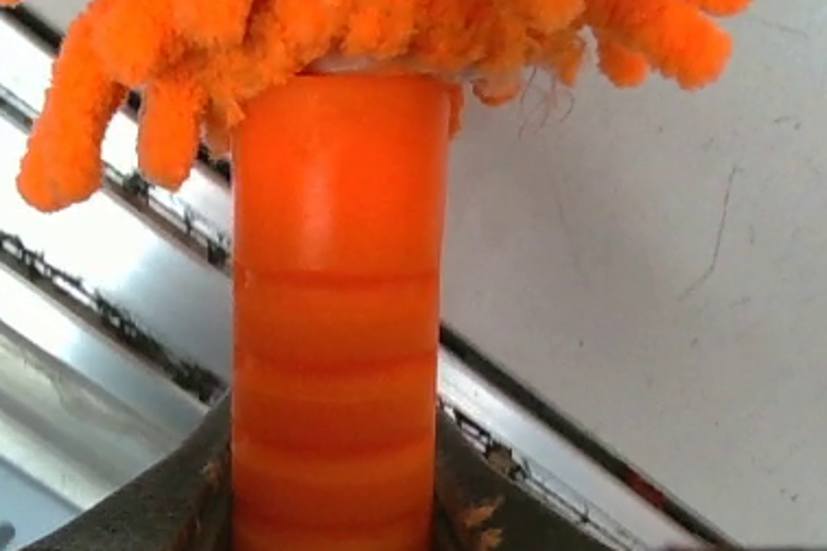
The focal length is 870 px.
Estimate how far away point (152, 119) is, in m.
0.087
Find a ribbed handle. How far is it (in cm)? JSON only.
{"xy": [335, 156], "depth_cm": 8.8}
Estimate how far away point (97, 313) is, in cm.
21.6
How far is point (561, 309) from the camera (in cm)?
22.7
